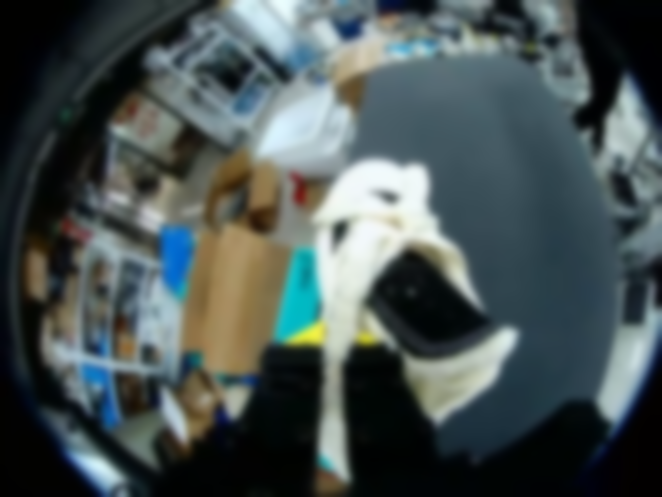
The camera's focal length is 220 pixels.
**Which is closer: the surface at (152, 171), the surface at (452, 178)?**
The surface at (452, 178)

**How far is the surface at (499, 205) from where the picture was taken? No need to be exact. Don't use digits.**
Thirty-three centimetres

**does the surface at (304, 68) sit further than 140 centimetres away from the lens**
Yes

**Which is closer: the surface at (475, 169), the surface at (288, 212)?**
The surface at (475, 169)

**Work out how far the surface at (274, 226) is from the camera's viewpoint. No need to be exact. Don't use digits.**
One hundred seventy-three centimetres

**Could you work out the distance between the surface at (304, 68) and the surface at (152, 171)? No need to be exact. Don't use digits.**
Three hundred thirty-seven centimetres

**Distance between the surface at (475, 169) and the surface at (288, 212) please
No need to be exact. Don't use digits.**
One hundred fifty centimetres

